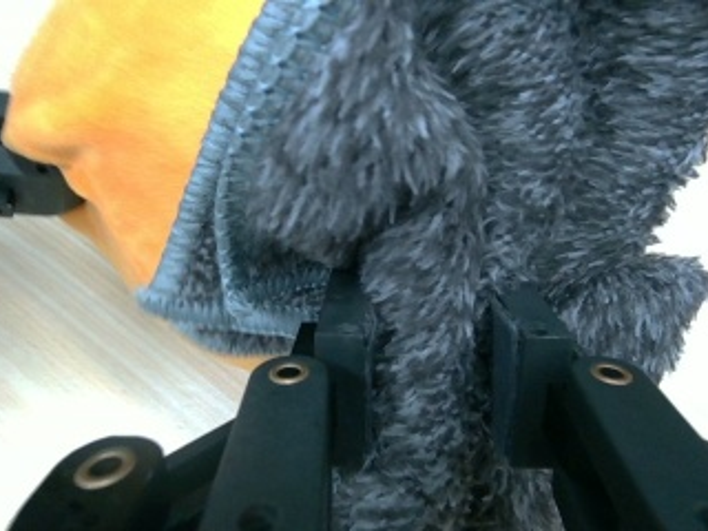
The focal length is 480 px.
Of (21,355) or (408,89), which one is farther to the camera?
(21,355)

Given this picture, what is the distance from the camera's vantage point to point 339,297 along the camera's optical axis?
3.24 inches

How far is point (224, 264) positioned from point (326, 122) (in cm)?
3.1

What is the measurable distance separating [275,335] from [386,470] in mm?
33

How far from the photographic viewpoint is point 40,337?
0.670 feet

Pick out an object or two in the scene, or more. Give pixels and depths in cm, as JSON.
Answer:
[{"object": "grey cloth", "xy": [434, 332], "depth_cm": 8.1}]

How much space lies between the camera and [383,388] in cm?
8.3

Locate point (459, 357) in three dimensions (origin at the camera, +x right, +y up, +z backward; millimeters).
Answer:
(18, -16, -82)

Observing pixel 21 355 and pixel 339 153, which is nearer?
pixel 339 153

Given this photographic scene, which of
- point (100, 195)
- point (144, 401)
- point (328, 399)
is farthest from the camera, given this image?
point (144, 401)

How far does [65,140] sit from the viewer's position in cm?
12.3

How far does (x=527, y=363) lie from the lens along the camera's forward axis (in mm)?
72

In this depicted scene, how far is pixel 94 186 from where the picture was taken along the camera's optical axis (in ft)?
0.429

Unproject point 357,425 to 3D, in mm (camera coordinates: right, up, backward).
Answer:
(1, -25, -75)

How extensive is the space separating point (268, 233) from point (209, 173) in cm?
1.4

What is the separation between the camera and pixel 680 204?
0.671 feet

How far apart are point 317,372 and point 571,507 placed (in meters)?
0.041

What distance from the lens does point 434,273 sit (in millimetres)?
80
